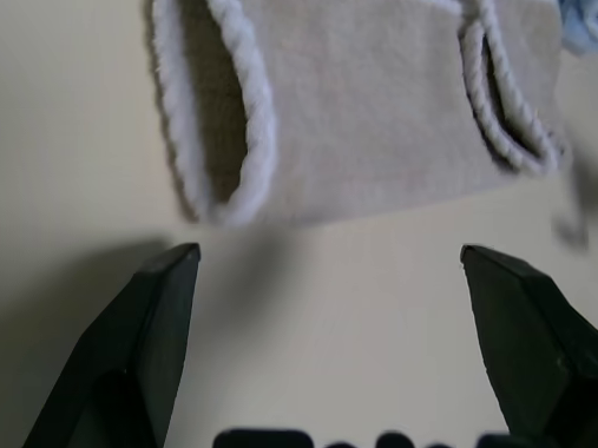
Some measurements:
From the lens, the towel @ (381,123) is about twenty centimetres away.
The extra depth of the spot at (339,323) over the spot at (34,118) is seven centimetres.
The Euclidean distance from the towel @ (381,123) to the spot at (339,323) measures nine centimetres.
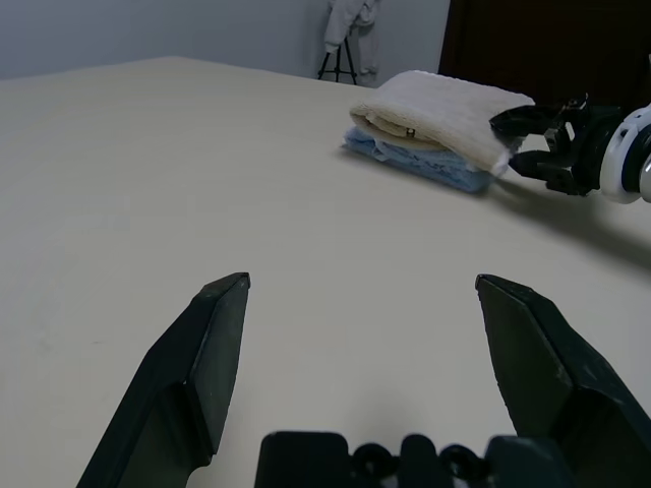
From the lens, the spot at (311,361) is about twenty-two centimetres away.
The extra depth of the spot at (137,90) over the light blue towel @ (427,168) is thirty-one centimetres.
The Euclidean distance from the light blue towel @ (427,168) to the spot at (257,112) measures thirty-two centimetres.
